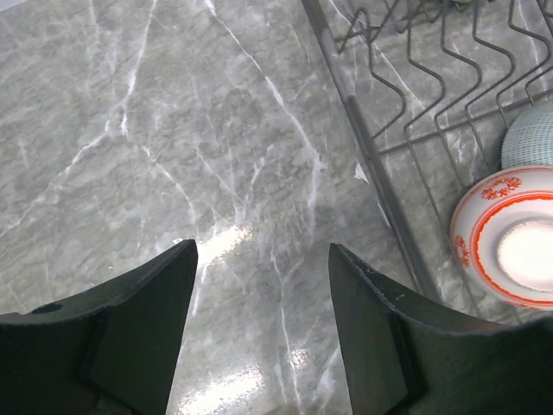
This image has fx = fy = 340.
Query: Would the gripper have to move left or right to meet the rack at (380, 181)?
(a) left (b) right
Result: b
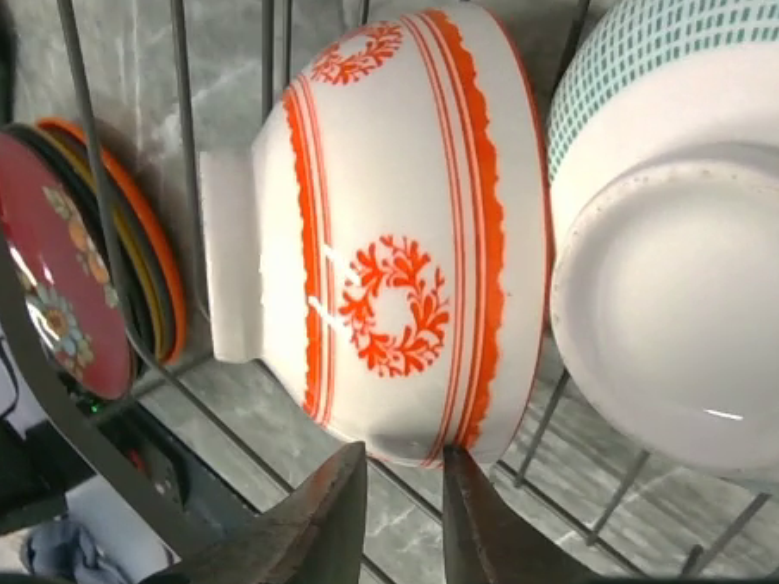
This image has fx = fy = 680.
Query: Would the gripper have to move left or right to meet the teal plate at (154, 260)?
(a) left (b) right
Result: a
